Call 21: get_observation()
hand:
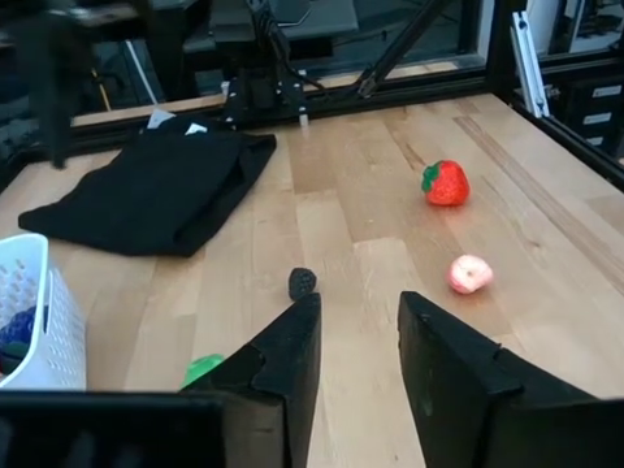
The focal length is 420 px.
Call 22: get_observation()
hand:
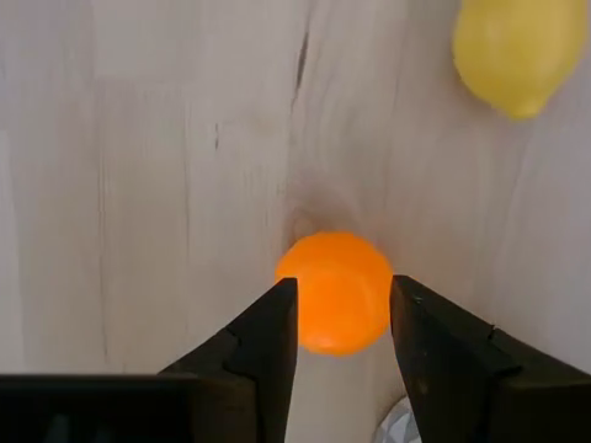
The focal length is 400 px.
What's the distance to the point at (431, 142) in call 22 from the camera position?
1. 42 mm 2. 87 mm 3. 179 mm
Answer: 3.
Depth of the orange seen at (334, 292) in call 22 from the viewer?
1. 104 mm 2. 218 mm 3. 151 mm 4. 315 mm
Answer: 3.
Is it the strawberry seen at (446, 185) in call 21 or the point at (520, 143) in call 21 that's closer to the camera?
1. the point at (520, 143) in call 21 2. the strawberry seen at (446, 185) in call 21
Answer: 2.
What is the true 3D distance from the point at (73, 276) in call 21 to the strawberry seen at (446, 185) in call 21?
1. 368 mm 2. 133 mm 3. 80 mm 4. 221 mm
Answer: 1.
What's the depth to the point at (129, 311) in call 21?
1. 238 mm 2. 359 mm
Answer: 2.
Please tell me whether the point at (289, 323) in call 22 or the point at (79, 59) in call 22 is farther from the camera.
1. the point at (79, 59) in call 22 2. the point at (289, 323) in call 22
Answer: 1.
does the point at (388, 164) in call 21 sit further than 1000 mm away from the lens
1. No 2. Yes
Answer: 1.
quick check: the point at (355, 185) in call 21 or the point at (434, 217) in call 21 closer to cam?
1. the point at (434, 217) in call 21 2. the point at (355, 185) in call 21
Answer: 1.
